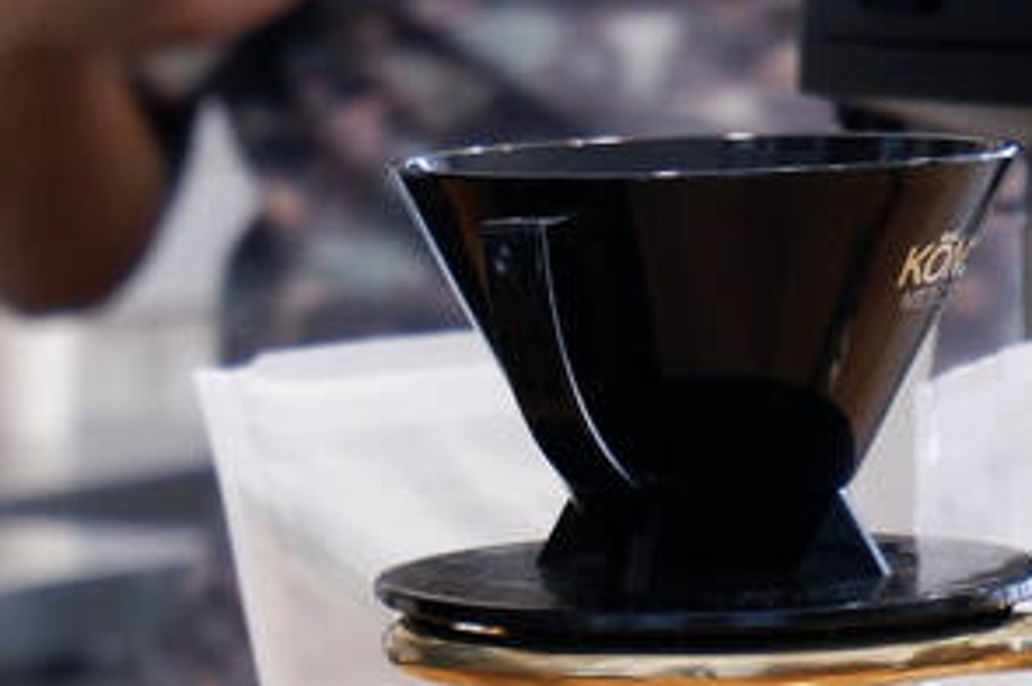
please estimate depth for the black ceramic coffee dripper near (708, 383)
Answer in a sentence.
The distance between the lens and the black ceramic coffee dripper near (708, 383) is 87.9cm.
